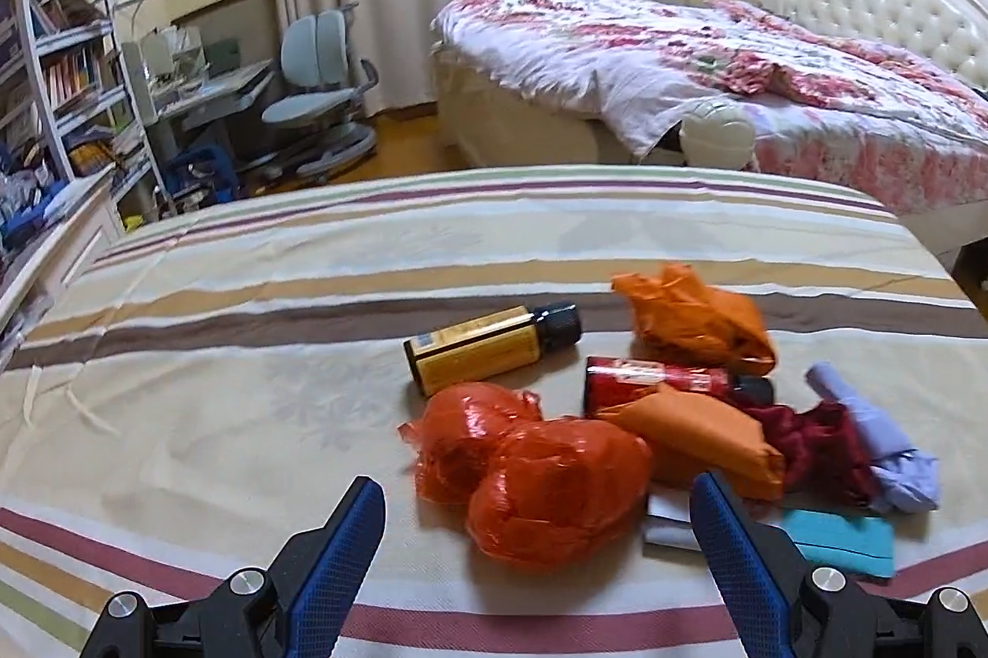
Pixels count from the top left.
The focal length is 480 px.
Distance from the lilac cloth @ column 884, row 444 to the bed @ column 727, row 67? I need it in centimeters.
approximately 65.4 cm

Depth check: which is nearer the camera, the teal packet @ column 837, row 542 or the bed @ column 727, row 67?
the teal packet

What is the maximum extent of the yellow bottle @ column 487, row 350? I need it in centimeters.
approximately 7.1 cm

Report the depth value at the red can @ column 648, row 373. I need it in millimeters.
approximately 163 mm

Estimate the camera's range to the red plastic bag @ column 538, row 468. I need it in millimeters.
approximately 119 mm

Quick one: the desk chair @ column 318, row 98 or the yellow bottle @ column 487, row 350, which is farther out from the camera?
the desk chair

